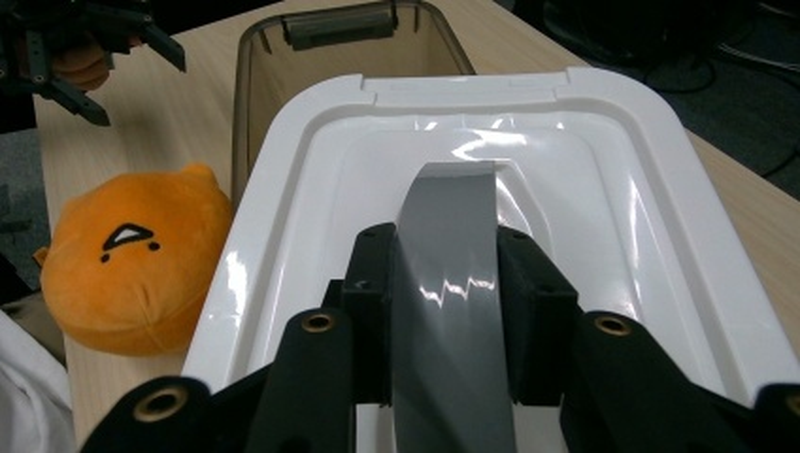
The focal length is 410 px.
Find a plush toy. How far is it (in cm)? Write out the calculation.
Location: (140, 234)
Edges: (100, 349), (162, 172)
Size in pixels = √((162 - 100)² + (349 - 172)²) = 188 px
Actual size ≈ 12.5 cm
Distance = focal length · actual size / size in pixels = 410 · 12.5 / 188 = 27.3 cm
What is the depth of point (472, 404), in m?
0.07
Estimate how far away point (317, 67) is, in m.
0.37
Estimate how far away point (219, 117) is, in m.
0.47
